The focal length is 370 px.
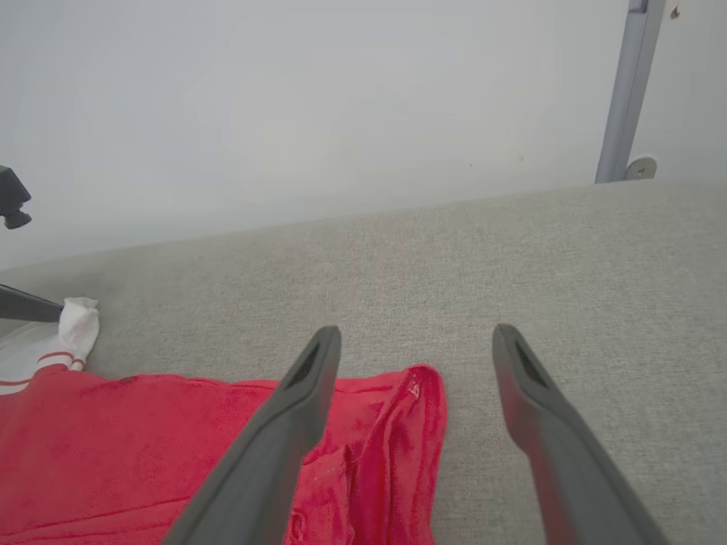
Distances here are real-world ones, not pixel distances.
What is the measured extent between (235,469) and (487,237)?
0.28 metres

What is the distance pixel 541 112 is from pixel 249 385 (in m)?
0.45

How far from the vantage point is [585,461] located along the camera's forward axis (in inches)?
2.36

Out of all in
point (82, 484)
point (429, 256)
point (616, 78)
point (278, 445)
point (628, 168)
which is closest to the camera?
point (278, 445)

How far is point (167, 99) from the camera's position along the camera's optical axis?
0.48 metres

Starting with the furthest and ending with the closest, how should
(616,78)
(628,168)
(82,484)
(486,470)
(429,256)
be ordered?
(628,168), (616,78), (429,256), (82,484), (486,470)

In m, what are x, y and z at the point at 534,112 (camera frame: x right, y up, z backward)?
(0.211, 0.199, -0.455)

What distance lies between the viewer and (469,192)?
53.3 cm

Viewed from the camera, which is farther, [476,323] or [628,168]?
[628,168]

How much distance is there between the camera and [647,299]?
22.1cm

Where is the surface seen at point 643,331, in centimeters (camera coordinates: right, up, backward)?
(17.0, -3.5, -20.5)

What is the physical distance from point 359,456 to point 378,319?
4.08 inches

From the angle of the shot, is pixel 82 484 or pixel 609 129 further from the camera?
pixel 609 129

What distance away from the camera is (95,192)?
0.57 metres

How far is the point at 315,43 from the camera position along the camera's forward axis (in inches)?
17.01

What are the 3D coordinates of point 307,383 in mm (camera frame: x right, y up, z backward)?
(-12, -25, -84)

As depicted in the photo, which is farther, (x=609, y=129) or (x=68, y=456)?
(x=609, y=129)

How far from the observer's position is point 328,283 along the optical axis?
30.5 cm

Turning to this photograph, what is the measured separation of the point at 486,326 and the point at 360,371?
86 mm

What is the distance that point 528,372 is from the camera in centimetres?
8.5

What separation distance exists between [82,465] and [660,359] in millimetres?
349

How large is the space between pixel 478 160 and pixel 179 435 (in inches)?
17.89

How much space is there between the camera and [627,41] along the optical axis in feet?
1.35
